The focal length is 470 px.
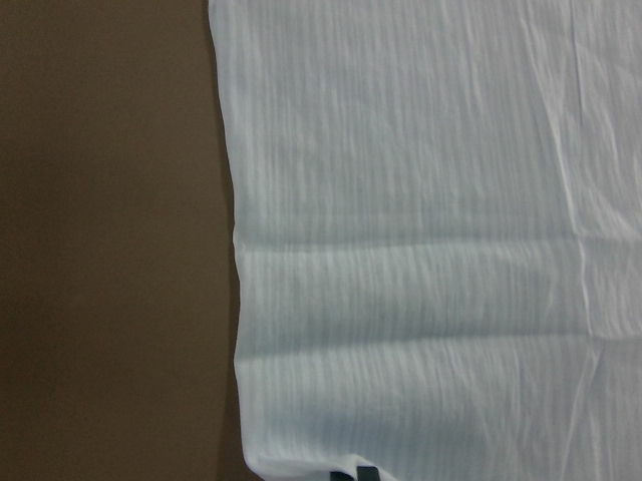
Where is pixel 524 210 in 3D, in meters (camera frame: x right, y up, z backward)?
(0.087, 0.014, -0.201)

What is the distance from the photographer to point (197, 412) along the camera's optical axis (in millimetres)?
174

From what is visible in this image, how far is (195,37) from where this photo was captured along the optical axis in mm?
201

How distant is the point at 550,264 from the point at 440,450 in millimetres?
90

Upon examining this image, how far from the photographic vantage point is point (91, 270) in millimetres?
179

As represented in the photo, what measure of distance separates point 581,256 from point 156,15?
21.0 centimetres

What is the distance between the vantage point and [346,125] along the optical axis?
0.656 ft

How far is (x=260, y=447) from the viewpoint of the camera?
172 mm

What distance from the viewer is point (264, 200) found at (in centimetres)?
19.0

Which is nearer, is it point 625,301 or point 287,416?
point 287,416

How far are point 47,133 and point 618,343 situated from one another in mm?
249

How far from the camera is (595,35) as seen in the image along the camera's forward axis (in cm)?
22.2

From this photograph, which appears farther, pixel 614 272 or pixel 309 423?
pixel 614 272

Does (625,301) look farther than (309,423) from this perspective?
Yes

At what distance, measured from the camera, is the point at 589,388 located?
191mm

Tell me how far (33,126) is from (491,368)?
0.207m

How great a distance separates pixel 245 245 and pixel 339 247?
38 mm

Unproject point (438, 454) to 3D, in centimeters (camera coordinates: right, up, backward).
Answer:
(4.5, -8.2, -18.0)

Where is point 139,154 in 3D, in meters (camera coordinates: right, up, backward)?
(-0.073, 0.036, -0.189)

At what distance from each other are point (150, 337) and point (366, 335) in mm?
83

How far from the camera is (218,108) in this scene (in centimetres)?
19.6
